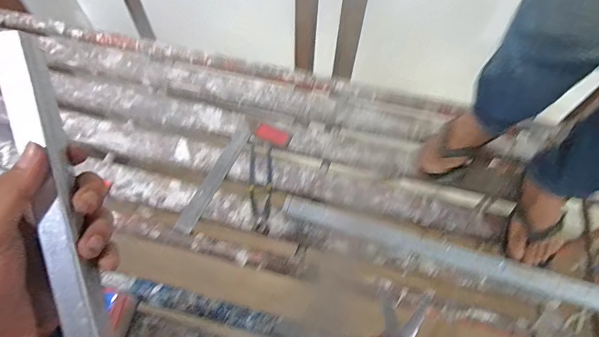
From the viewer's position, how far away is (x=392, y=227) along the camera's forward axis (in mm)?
744

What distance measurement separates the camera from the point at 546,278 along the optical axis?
688 millimetres

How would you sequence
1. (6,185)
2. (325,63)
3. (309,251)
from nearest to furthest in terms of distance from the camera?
(6,185) → (309,251) → (325,63)

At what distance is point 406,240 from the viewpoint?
0.729m

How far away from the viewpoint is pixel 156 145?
2.730ft

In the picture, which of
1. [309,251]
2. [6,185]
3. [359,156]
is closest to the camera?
[6,185]

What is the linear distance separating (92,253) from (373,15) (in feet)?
4.825

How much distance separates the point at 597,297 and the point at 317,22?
1.368 meters

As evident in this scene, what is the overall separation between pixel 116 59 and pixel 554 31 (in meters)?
0.937

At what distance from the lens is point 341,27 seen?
1.577 meters

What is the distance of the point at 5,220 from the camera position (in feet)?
0.692

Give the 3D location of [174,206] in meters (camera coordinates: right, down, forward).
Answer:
(-0.260, 0.080, 0.760)

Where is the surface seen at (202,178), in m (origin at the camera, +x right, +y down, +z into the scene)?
(-0.212, 0.022, 0.795)

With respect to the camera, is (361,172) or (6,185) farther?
(361,172)

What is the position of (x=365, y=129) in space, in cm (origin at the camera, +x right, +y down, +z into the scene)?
(15.8, -9.4, 87.4)

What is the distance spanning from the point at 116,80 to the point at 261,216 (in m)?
0.530

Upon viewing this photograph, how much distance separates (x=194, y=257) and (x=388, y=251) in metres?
1.345

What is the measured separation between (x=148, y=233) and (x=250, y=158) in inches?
10.37

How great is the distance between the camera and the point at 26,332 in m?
0.236

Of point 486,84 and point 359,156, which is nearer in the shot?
point 486,84

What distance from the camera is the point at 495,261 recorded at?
70.1cm

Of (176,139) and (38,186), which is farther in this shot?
(176,139)

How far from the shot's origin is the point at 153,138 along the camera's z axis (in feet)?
2.756
